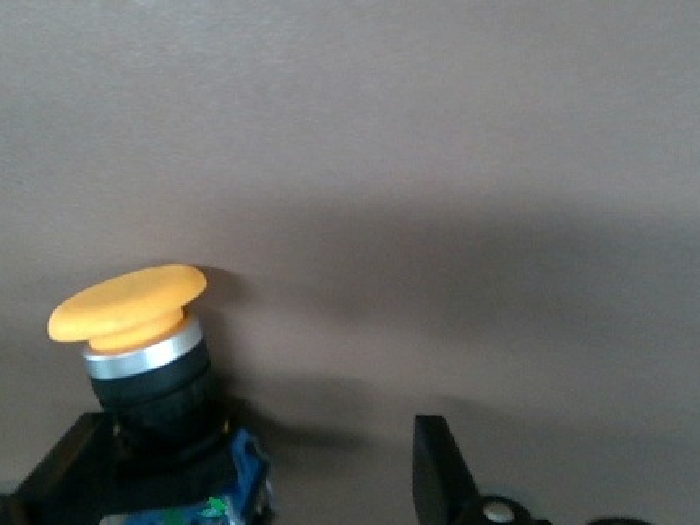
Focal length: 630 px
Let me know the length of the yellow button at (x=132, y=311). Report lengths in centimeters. I'd guess 3.9 centimeters.
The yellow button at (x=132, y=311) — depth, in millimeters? Depth: 149 millimeters.
